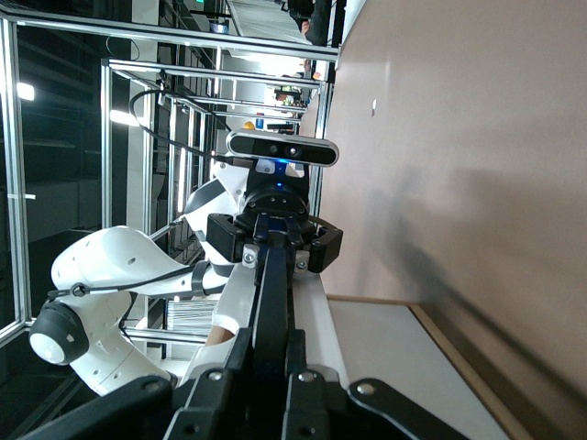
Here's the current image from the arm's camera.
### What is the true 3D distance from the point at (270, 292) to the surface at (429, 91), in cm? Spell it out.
thirty-three centimetres

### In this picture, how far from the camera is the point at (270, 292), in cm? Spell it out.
seventeen centimetres

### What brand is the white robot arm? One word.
Unknown

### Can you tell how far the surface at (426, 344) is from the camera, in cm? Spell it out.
twenty-nine centimetres

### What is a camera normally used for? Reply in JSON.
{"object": "camera", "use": "capturing images or video"}

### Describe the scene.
The view is turned on its side and looks past black gripper parts in the foreground toward a white robot arm with a camera mounted on it. Silver metal framing stands behind the arm, with a cluttered, dark room beyond. A plain, brownish surface with a soft shadow fills the right side.

